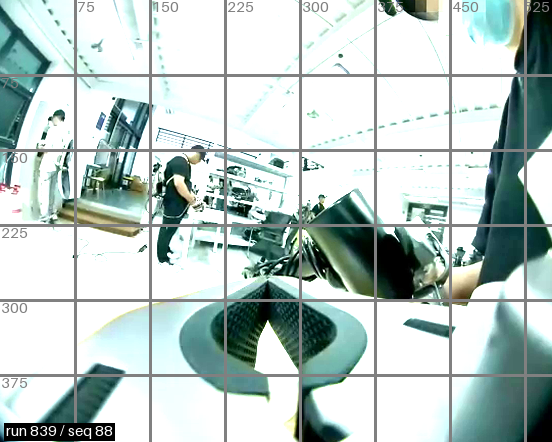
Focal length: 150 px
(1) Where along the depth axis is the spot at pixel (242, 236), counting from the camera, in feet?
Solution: 11.7ft
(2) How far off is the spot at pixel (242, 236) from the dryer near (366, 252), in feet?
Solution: 11.7ft
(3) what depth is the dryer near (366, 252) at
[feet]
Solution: 0.4ft
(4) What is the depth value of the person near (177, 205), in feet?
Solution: 5.1ft
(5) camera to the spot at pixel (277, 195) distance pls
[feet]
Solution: 13.5ft
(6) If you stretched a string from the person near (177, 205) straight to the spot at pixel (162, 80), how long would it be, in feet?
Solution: 8.5ft
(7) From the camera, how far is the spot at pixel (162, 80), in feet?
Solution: 5.6ft
